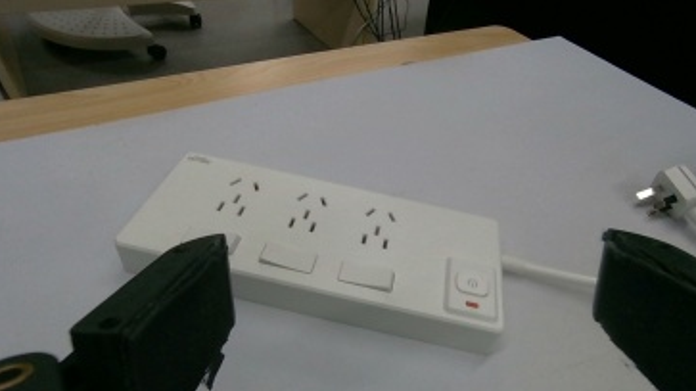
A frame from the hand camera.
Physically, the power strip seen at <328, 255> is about 0.213 m in length.
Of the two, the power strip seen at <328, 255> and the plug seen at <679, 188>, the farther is the plug.
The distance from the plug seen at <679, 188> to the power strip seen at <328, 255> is 0.280 m.
